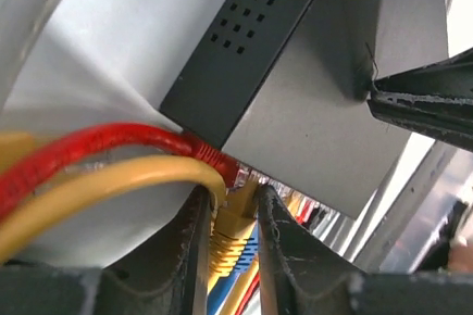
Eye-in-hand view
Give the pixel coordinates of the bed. not in view
